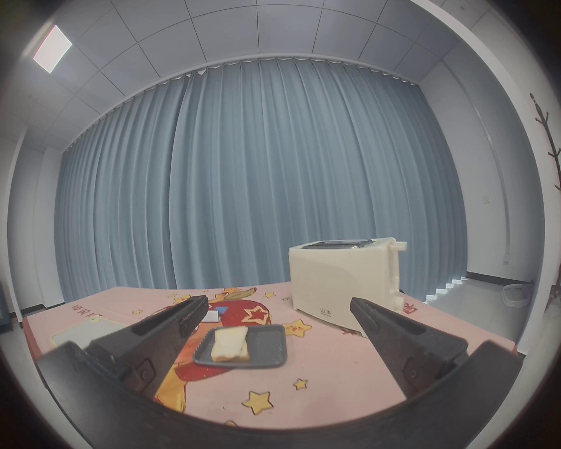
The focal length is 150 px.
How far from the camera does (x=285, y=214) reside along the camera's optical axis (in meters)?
1.088

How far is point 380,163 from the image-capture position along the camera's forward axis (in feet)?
3.748

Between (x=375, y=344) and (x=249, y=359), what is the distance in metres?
0.218

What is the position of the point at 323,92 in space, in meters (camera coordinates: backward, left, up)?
(-1.133, -0.413, 1.254)

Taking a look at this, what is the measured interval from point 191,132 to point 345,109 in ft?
4.657

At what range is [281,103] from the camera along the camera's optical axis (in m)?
1.121

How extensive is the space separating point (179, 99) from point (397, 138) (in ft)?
7.367

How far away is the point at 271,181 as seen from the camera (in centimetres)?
107.7

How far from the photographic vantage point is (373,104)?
1174 mm

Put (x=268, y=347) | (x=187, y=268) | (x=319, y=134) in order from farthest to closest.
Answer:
(x=319, y=134) > (x=187, y=268) > (x=268, y=347)

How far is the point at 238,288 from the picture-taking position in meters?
0.546

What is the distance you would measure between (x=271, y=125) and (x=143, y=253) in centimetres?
154.3

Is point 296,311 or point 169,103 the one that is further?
point 169,103

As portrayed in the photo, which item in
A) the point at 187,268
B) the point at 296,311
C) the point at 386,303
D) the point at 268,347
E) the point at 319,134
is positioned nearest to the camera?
the point at 386,303

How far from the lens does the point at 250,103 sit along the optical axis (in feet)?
3.667

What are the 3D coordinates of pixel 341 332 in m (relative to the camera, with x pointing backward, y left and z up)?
(-0.235, -0.113, -0.202)

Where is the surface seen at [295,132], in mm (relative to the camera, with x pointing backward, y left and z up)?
(-1111, -123, 739)

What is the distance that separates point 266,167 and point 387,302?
1.086 meters

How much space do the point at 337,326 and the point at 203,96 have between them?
72.75 inches

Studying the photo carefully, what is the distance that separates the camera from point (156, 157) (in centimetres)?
104.8

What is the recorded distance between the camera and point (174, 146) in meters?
1.035

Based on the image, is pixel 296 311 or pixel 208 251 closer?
pixel 296 311

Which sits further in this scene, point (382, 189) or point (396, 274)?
point (382, 189)
